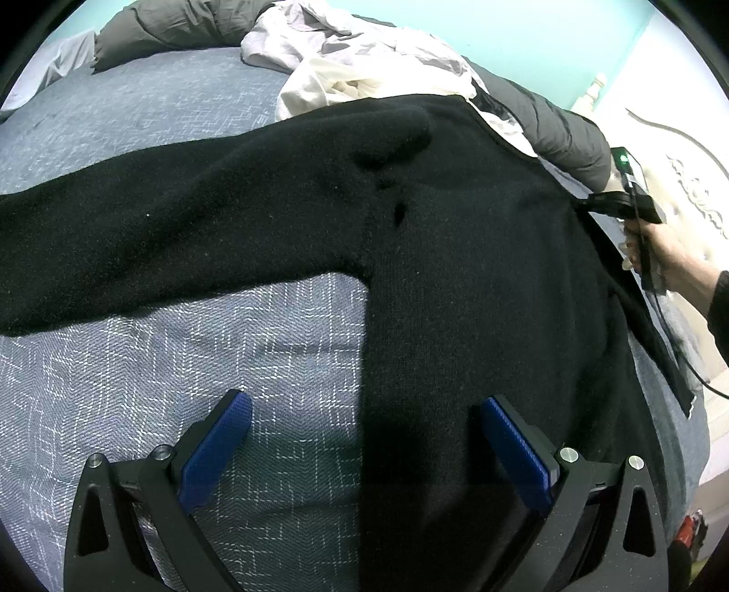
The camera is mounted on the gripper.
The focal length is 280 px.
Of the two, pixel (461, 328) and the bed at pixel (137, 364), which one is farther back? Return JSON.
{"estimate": "pixel (461, 328)"}
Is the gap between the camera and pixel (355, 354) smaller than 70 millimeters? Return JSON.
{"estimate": false}
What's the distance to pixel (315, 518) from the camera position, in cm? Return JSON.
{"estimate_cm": 8.2}
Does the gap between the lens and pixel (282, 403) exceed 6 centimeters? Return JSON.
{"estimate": true}
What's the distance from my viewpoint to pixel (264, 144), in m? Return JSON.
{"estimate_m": 0.127}
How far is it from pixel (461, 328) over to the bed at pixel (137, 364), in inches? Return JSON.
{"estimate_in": 5.7}
